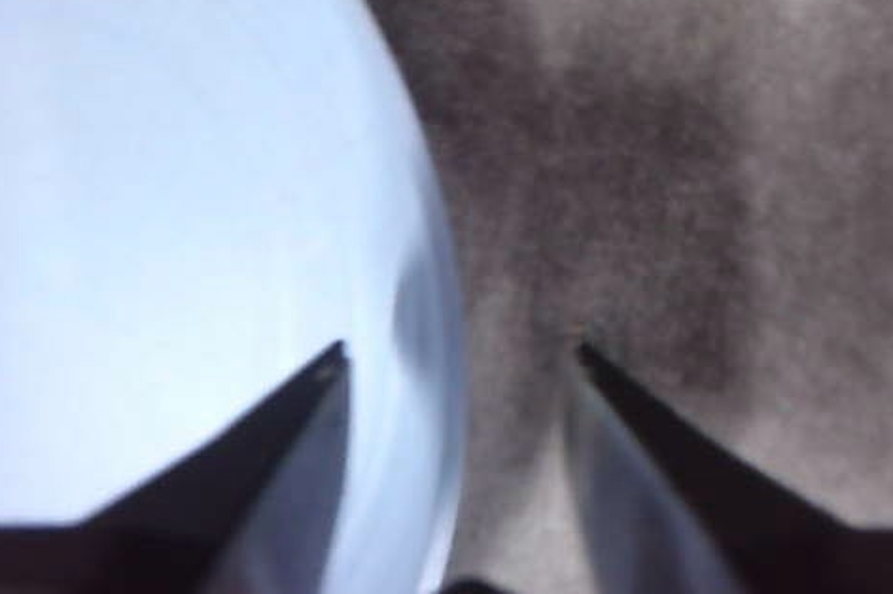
claw alignment to the plate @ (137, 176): left: 6cm; up: 2cm
end effector to the plate axial: 4cm
